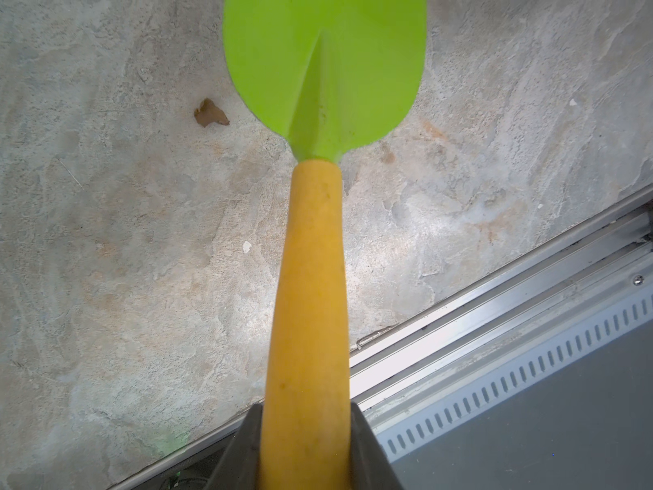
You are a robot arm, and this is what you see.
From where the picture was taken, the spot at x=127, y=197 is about 19.8 cm away.
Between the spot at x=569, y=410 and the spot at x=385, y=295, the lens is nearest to the spot at x=385, y=295.
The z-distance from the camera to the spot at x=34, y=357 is 20.2 cm.
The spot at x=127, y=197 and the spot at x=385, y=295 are 22.5 cm apart.
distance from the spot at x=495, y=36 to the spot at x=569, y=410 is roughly 36.3 cm
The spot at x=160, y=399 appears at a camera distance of 22.9 cm.
